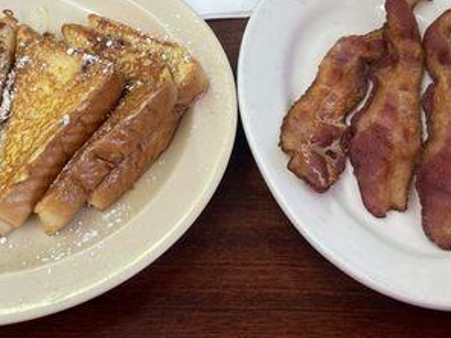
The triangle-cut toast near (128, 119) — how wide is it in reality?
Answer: around 8.6 cm
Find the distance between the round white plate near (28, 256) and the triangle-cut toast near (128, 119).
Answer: around 9.2 cm
